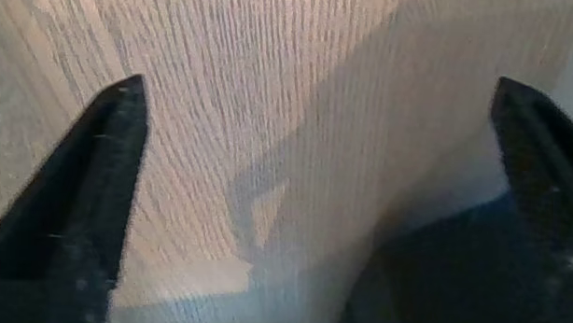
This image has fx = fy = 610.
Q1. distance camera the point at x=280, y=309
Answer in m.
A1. 0.77 m or so.

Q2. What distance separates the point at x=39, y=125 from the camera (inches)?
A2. Around 17 in.

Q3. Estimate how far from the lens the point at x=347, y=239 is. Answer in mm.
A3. Estimated at 644 mm.

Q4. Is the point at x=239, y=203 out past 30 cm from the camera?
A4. yes

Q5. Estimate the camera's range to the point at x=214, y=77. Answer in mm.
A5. About 417 mm.

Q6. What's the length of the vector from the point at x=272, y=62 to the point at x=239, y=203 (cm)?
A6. Roughly 18 cm.

